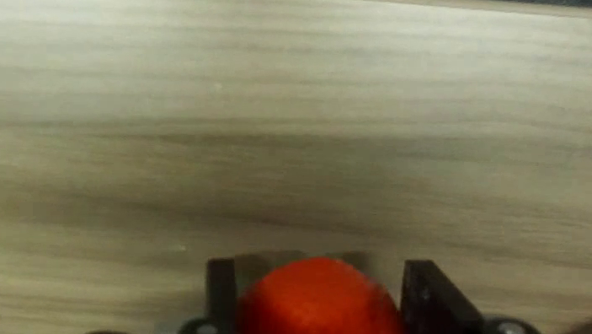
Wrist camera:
is the surface at x=436, y=112 closer than 10 centimetres to the camera
True or false? -> false
Could you estimate how far the surface at x=71, y=14 is from the camera? Round it. Write numbers in words. -> sixteen centimetres
How far into the scene is the surface at x=354, y=257, counting from the camera? Round it. Write numbers in words. -> nineteen centimetres
What's the depth to the surface at x=303, y=189? Round it. Write numbers in words. -> eighteen centimetres
depth from camera for the surface at x=290, y=7
Round it. Write numbers in words. -> seventeen centimetres
Could you estimate how far the surface at x=425, y=267 is from the camera? Round it. Write numbers in words. -> sixteen centimetres
camera to the surface at x=256, y=44 distance pls
Round it. Write numbers in words. -> seventeen centimetres
